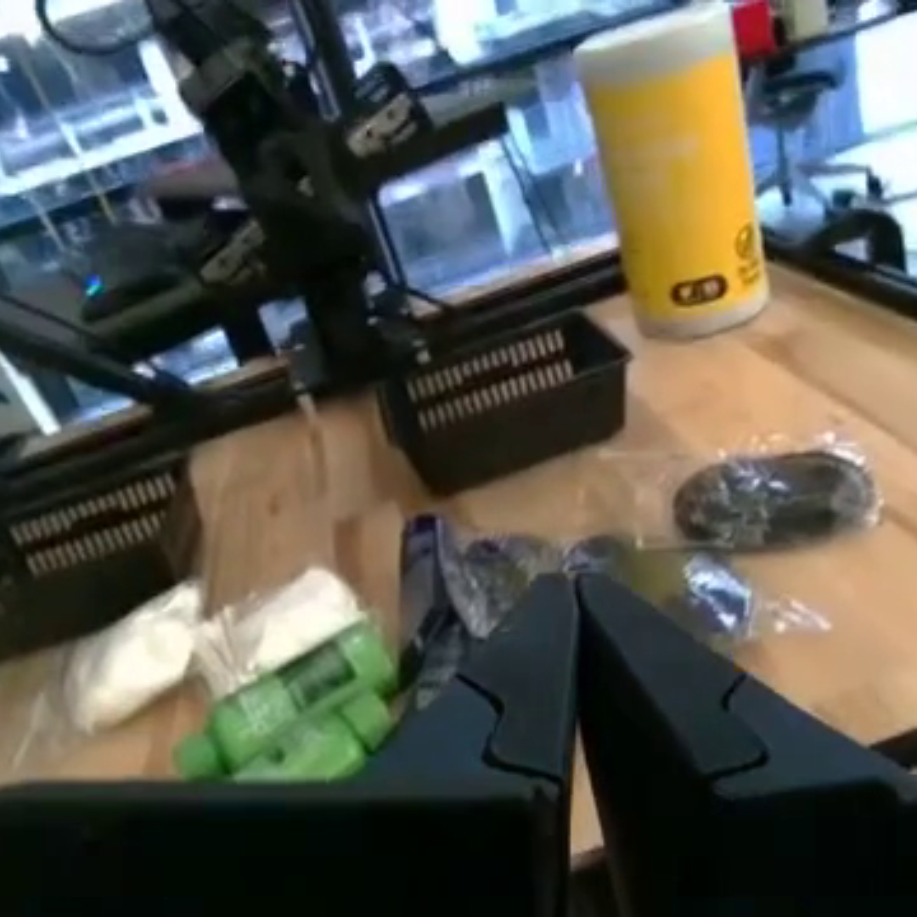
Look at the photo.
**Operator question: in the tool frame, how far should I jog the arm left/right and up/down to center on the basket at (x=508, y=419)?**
Left: 0.009 metres, then down: 0.096 metres

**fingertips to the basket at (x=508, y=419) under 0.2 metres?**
No

